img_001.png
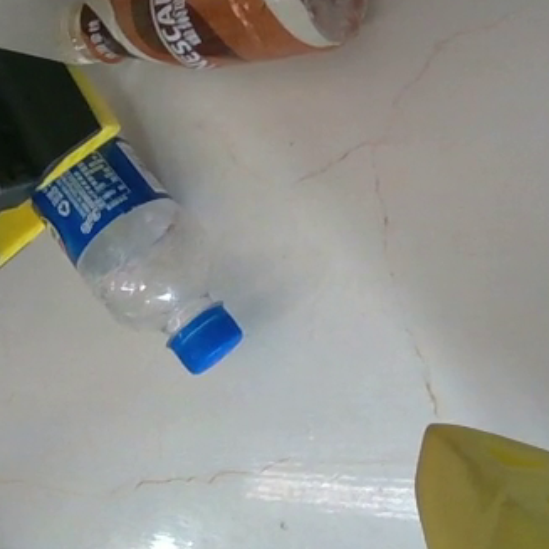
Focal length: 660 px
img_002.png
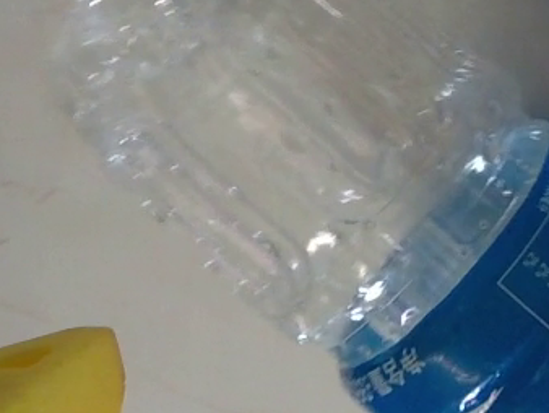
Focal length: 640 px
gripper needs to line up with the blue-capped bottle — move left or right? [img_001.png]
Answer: left
